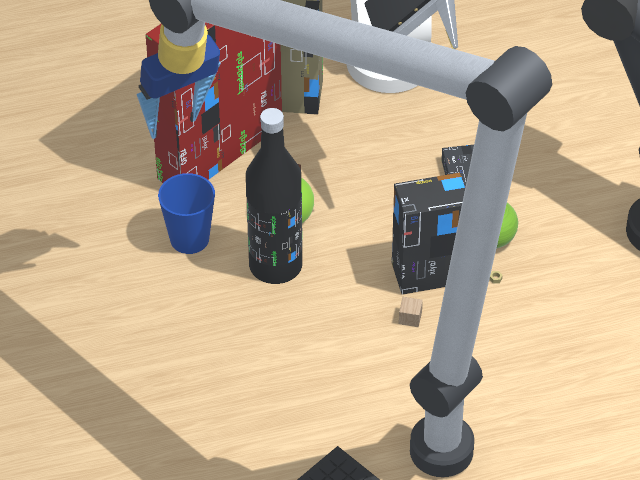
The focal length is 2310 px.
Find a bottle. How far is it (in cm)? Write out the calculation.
Location: (274, 206)
Opposite edges: (246, 196), (301, 195)
Apparent size = sqrt((301 - 246)**2 + (196 - 195)**2) = 55 px
Physical size ~ 7.5 cm
Depth = focal length * physical size / apparent size = 2310 * 7.5 / 55 = 315.0 cm
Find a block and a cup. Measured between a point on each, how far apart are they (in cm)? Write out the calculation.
Block: at (410, 311), depth ~ 317.3 cm
Cup: at (187, 211), depth ~ 329.3 cm
Gap across the image ~ 34.3 cm
Depth gap = 329.3 - 317.3 = 12.0 cm
Total distance = sqrt(gap across the image**2 + depth gap**2) = sqrt(34.3**2 + 12.0**2) = 36.3 cm
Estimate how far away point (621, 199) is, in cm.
334.4
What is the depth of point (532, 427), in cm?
307.9
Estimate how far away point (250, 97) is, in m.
3.330
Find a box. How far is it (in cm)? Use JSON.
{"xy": [425, 230], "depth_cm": 313.3}
